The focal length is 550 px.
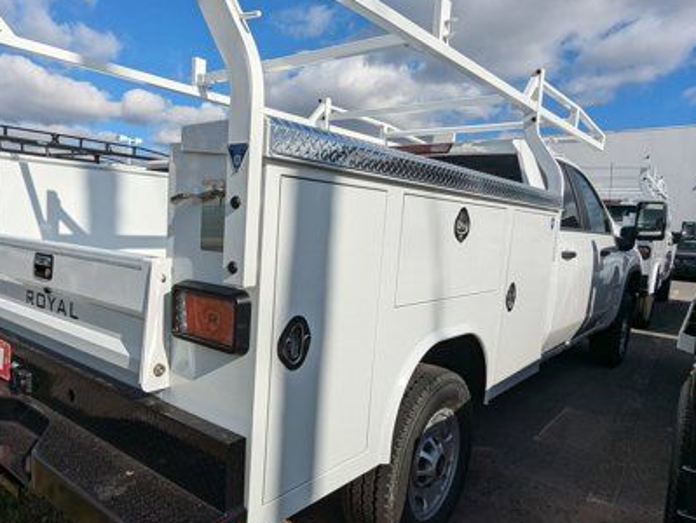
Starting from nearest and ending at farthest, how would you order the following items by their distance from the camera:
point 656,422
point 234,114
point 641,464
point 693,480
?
1. point 234,114
2. point 693,480
3. point 641,464
4. point 656,422

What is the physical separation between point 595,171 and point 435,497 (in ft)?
50.2

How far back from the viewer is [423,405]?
7.88 feet

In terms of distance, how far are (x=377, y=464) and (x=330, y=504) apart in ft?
3.04

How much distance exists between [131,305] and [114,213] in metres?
2.23

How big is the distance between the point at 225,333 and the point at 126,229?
2.64 meters

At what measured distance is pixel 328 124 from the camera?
571 cm

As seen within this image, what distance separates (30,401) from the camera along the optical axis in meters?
2.22

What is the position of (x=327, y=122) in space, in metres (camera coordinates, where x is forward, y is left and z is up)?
(5.60, 0.24, 1.38)

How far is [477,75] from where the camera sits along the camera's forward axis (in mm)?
3094

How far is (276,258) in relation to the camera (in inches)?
63.0

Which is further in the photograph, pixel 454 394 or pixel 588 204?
pixel 588 204

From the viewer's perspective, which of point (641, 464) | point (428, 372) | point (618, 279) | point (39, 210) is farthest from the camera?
point (618, 279)

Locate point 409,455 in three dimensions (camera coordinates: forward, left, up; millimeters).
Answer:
(2360, -248, -826)

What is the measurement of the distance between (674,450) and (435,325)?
1.12 metres

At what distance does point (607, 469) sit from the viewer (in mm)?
3818

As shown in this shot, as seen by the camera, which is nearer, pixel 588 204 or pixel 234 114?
pixel 234 114

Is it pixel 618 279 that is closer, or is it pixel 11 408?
pixel 11 408

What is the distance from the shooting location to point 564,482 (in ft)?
11.7

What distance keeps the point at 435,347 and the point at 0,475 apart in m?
2.02

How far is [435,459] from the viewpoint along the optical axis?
2.69m

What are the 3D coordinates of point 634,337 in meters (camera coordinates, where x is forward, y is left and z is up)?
(8.63, -4.09, -1.12)

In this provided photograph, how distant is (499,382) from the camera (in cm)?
332
